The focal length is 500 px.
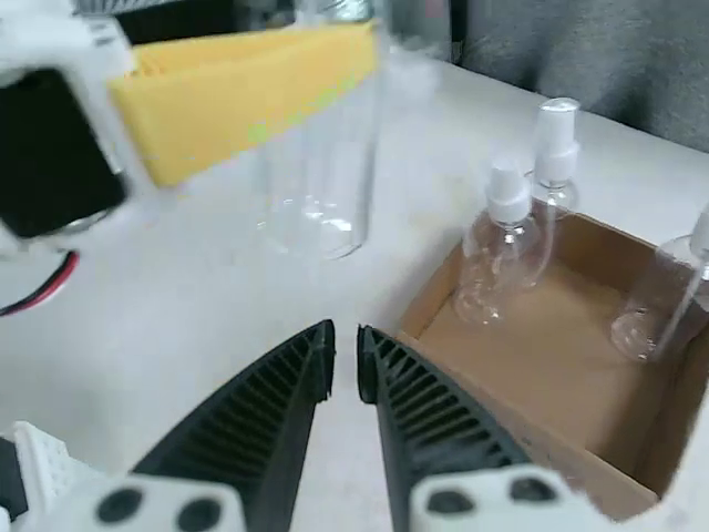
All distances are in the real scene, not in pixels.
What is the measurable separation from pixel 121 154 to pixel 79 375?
0.294 m

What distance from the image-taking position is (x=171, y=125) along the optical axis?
0.356 feet

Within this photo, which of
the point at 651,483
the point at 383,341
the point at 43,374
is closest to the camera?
the point at 383,341

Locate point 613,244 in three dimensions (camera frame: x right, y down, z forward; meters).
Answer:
(0.170, -0.015, 0.341)

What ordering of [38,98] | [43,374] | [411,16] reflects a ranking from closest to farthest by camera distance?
[38,98] → [43,374] → [411,16]

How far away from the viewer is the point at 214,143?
11.5 centimetres

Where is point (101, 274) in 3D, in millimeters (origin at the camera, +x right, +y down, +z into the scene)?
(-206, 6, 393)

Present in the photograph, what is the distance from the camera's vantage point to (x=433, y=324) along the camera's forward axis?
1.214ft

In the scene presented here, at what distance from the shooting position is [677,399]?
0.301 metres

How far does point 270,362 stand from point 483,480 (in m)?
0.056

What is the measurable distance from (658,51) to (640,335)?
0.256m

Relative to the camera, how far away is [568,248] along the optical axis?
370 mm

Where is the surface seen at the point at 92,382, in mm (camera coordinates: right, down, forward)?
(-185, 80, 342)

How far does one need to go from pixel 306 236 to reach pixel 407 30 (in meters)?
0.323

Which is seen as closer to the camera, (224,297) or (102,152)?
(102,152)

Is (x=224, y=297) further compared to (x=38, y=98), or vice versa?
(x=224, y=297)

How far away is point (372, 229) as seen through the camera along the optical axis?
1.381 feet

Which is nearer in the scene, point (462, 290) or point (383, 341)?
point (383, 341)

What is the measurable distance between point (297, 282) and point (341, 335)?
0.059 m

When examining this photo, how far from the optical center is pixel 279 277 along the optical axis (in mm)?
390

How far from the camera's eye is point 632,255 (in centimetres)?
33.7

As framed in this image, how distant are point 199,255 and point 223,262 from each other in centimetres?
2.1

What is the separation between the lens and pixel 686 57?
1.349 ft
